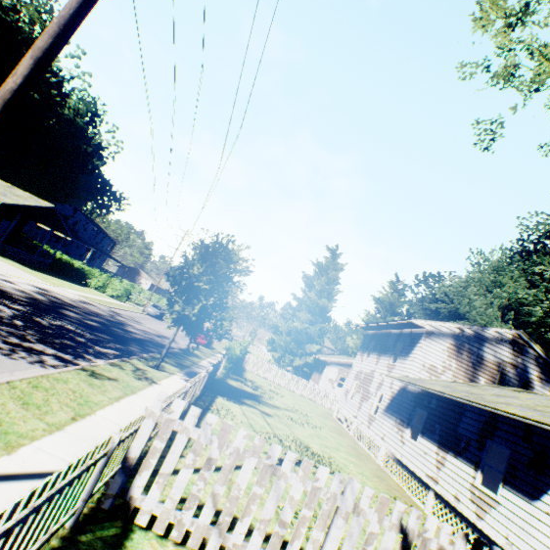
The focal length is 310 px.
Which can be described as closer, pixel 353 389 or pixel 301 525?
pixel 301 525

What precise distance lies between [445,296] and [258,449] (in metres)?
36.1

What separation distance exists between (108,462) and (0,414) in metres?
3.08

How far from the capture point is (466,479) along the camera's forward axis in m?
10.7

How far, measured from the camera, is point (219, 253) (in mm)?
15888

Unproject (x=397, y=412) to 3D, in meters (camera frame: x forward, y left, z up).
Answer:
(16.88, -6.85, -7.67)

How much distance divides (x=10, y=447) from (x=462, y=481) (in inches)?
520

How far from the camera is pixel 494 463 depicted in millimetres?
16908

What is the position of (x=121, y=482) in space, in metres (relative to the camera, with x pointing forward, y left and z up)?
(4.86, 2.36, -3.24)

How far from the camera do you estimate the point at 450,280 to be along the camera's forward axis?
121ft

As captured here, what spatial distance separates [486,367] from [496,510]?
1071 cm

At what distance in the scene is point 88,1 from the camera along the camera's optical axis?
13.6ft

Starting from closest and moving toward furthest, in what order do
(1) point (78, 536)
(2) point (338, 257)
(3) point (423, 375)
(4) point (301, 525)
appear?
(1) point (78, 536) → (4) point (301, 525) → (3) point (423, 375) → (2) point (338, 257)

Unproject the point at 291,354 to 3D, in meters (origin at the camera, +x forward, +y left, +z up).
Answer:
(45.56, -2.49, -11.83)

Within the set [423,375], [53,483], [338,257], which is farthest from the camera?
[338,257]

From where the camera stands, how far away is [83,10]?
4.11 metres

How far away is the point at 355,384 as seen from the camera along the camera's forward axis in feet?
82.6

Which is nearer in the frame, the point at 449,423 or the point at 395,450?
the point at 449,423

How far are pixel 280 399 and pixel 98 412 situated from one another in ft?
54.9

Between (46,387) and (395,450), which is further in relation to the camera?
(395,450)

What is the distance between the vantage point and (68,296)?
25252mm

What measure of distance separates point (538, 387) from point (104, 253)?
206 ft

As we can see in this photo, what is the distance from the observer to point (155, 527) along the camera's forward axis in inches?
188
